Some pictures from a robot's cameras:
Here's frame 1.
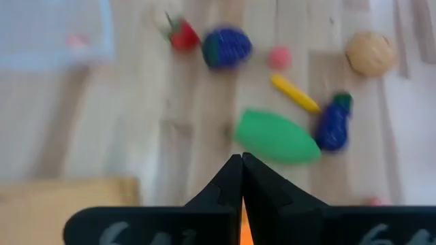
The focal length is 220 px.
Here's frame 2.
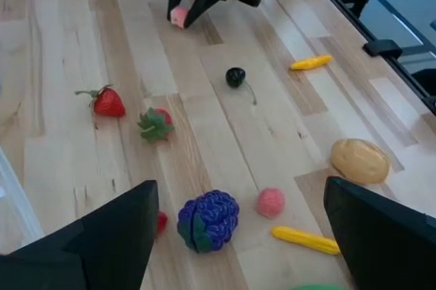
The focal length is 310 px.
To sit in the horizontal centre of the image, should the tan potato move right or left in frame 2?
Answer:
Left.
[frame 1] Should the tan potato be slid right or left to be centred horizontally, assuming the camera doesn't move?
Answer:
Left.
